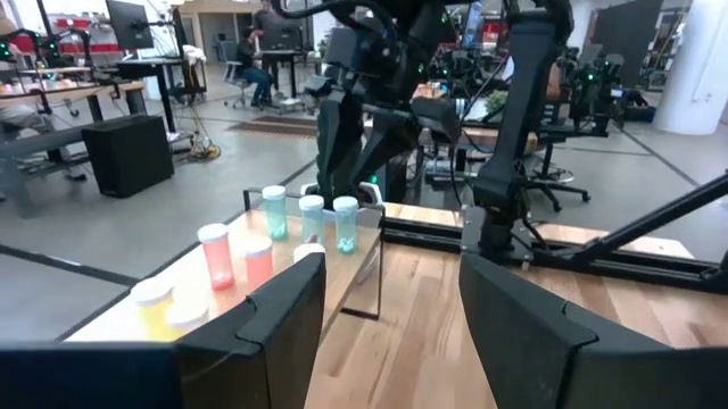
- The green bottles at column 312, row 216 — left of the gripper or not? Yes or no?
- yes
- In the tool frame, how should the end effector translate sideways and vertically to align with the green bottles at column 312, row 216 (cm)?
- Move the gripper 7.1 centimeters to the left and 9.3 centimeters down.
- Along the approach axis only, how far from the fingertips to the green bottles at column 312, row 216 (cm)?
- The green bottles at column 312, row 216 is 28.4 centimeters ahead.
